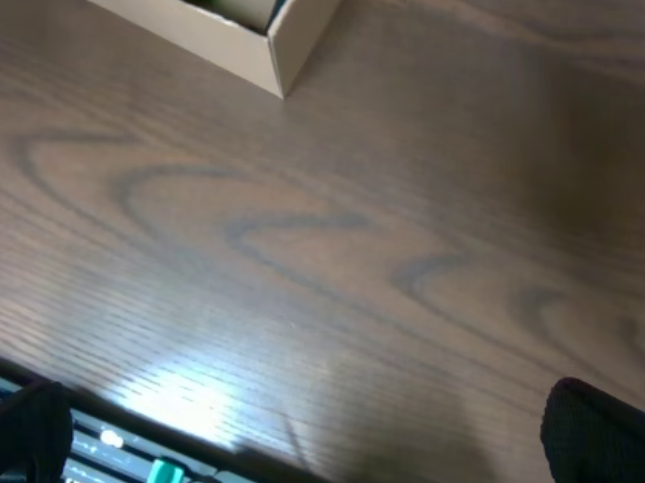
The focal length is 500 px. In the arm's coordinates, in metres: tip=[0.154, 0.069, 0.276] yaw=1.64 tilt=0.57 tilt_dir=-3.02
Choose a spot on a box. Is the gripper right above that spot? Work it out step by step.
Box: pixel (262, 56)
Going straight down, the gripper lands at: (317, 336)
Gap right in the picture: about -0.038 m
Gap up in the picture: about 0.191 m
Picture right, in the arm's axes = (cos(yaw), sin(yaw)) = (cos(1.64), sin(1.64)) = (-0.069, 0.998)
Picture up, in the arm's axes = (-sin(yaw), cos(yaw)) = (-0.998, -0.069)
Move = gap right * picture right + gap up * picture up = -0.038 * (-0.069, 0.998) + 0.191 * (-0.998, -0.069) = (-0.188, -0.051) m
New position = tip + move = (0.154, 0.069) + (-0.188, -0.051) = (-0.034, 0.018) m
Distance to move = sqrt((-0.188)^2 + (-0.051)^2) = 0.195 m
Lined up (within 0.02 m)? 0.195 >= 0.02, so no
